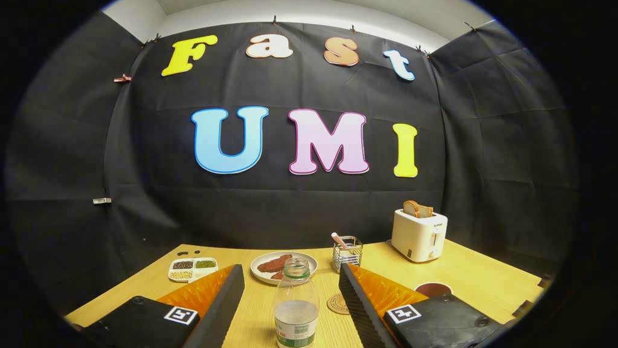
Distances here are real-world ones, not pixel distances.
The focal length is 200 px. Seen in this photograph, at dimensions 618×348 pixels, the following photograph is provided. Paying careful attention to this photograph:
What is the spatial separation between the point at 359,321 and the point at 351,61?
1166 mm

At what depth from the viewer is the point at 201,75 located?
2.353 feet

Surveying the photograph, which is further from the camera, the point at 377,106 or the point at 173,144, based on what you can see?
the point at 377,106

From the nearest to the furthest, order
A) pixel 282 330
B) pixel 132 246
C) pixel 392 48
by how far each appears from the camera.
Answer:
pixel 282 330
pixel 132 246
pixel 392 48

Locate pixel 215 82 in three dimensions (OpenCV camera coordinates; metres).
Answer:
(-0.407, -0.476, 0.731)

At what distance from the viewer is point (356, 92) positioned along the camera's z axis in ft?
2.906

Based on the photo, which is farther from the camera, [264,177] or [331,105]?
[331,105]

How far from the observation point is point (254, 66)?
775 millimetres

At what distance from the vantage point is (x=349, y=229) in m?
0.823

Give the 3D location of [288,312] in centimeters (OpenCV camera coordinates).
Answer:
(-2.3, 19.6, 18.8)

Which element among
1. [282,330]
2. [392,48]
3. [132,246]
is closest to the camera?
[282,330]

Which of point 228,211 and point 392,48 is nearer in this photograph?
point 228,211

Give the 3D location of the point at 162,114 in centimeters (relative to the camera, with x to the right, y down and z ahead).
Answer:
(-63.6, -31.8, 67.0)

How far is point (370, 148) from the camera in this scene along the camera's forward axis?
2.880ft

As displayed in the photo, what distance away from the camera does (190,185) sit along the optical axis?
69.2 cm

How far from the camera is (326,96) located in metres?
0.845

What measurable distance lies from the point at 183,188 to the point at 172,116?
1.197 feet

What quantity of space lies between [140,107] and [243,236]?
0.855 m

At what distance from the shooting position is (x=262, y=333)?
0.798ft

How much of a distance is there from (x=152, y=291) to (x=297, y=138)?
2.600ft

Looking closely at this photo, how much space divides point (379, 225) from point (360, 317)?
33.82 inches

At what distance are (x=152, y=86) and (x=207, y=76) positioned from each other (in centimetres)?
30.8

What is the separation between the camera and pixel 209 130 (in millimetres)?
716
